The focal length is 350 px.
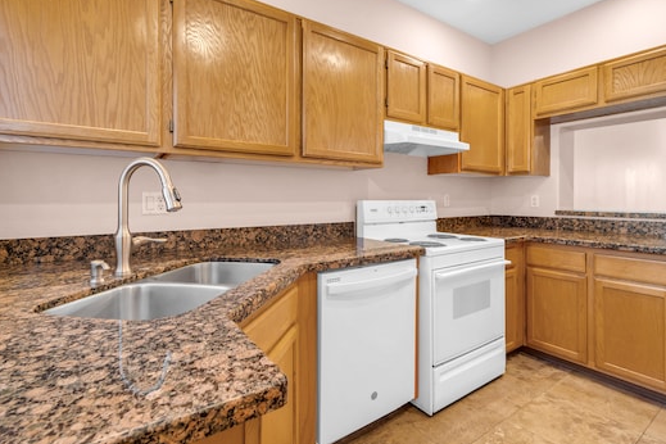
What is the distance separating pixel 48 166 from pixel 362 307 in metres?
1.53

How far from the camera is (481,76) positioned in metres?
3.22

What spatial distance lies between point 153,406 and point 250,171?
1685 mm

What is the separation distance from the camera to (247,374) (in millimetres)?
536

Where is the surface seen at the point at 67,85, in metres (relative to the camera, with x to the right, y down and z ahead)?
(-0.97, -0.51, 1.29)

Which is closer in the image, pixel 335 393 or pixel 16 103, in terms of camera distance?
pixel 16 103

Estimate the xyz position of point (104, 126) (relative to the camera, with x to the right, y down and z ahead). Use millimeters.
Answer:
(-881, -375, 1365)

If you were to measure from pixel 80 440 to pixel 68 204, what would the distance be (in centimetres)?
153

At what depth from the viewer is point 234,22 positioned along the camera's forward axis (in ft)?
5.25

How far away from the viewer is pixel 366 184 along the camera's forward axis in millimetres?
2522

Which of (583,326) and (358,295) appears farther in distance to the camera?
(583,326)

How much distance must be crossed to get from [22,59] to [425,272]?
1914 mm

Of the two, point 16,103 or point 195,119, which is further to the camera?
point 195,119

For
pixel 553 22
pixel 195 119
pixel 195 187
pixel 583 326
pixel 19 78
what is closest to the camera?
pixel 19 78

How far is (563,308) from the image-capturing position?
2361 mm

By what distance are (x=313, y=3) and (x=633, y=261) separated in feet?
8.40

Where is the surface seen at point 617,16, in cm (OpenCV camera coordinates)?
(217, -157, 245)

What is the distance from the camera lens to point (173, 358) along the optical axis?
601 mm

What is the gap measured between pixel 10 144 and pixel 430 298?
6.36 ft

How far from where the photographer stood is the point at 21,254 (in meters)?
1.50

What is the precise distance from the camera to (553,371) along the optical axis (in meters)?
2.37

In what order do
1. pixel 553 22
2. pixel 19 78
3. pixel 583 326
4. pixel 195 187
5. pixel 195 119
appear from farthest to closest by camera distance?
1. pixel 553 22
2. pixel 583 326
3. pixel 195 187
4. pixel 195 119
5. pixel 19 78

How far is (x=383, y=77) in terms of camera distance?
2133 mm
